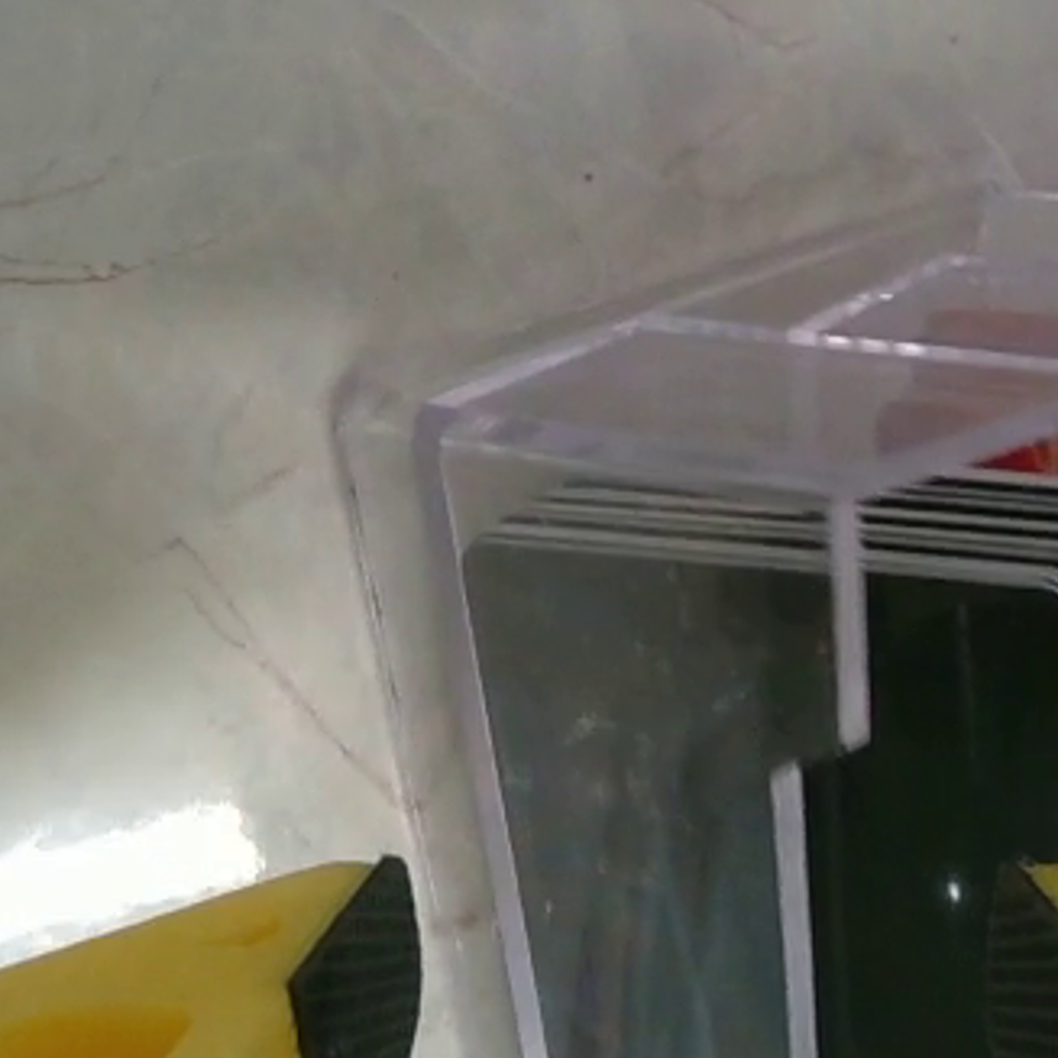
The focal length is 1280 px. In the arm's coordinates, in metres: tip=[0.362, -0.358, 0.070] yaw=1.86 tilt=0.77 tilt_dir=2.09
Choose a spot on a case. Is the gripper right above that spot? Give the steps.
Case: at (564, 868)
Where the gripper would land: (374, 708)
Error right in the picture ~ 0.010 m
Error up in the picture ~ -0.015 m
Picture right, in the arm's axes = (cos(yaw), sin(yaw)) = (cos(1.86), sin(1.86)) = (-0.285, 0.958)
Picture up, in the arm's axes = (-sin(yaw), cos(yaw)) = (-0.958, -0.285)
Move = error right * picture right + error up * picture up = 0.010 * (-0.285, 0.958) + (-0.015) * (-0.958, -0.285) = (0.012, 0.014) m
Target = tip + move = (0.362, -0.358) + (0.012, 0.014) = (0.374, -0.344) m
Length of the move = sqrt(0.012**2 + 0.014**2) = 0.018 m
Lined up (within 0.02 m)? 0.018 < 0.02, so yes
